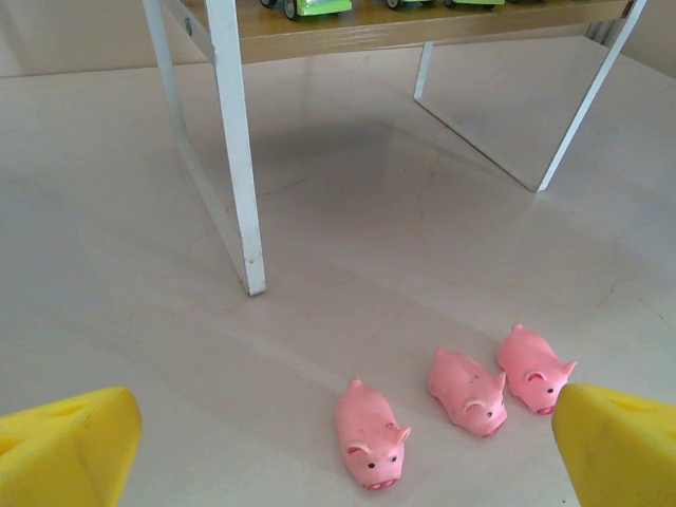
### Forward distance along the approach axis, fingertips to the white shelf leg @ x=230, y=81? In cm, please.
12.5 centimeters.

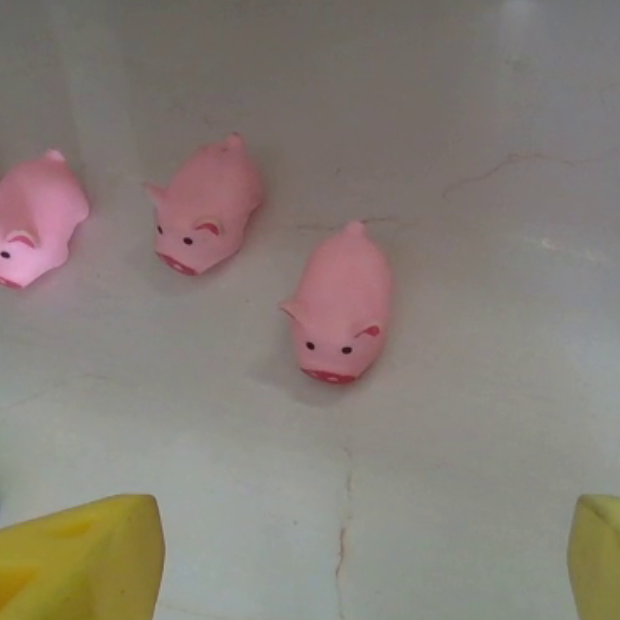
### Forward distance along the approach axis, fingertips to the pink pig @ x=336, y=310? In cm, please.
10.5 centimeters.

